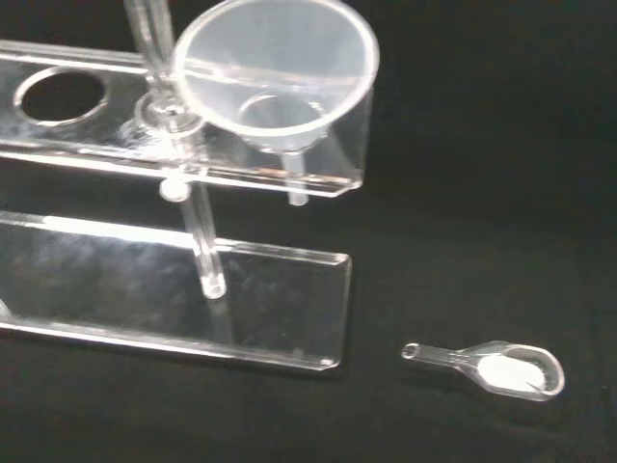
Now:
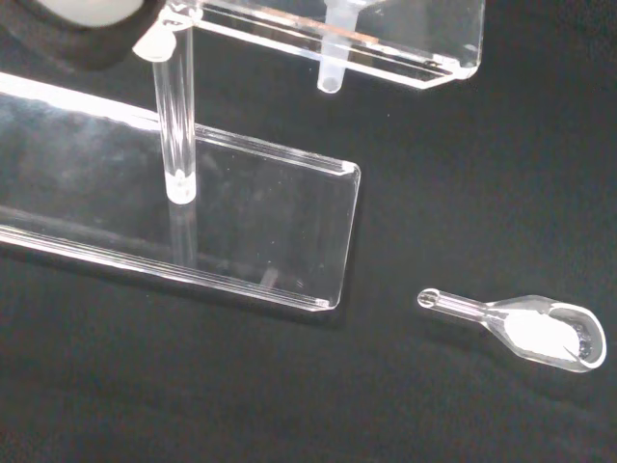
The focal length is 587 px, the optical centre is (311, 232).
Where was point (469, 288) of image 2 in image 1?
[446, 341]
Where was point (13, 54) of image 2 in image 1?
[91, 206]
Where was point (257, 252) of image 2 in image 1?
[275, 328]
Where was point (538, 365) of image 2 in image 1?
[508, 397]
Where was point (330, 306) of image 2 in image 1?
[333, 364]
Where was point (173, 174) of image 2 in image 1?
[206, 277]
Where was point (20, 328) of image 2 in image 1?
[104, 401]
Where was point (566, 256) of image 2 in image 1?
[526, 307]
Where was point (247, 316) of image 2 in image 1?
[269, 378]
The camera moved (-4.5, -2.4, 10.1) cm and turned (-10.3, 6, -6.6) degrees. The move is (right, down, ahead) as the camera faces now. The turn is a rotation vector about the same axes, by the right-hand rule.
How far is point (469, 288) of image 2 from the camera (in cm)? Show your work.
Same point in image 1: (446, 341)
Lens distortion: small
With the camera's turn undone = (446, 341) rotated by (10.3, -6, 6.6) degrees = (374, 244)
Parallax in x = 374 - 469 = -95 px
Pixels from centre = 374 - 311 = 63 px
Depth = (focal length * move right - pixels from centre * move ahead) / parallax = (587 * (-4.5) - 63 * 10.1) / (-95) = (-2641.5 - 636.3) / (-95) = -3277.8 / (-95) = 34.5 cm
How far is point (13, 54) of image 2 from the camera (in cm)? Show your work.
Same point in image 1: (91, 206)
Lens distortion: small
With the camera's turn undone = (91, 206) rotated by (10.3, -6, 6.6) degrees = (21, 63)
Parallax in y = 63 - 54 = 9 px, too small to triangulate
Estimated depth ~ 35.7 cm
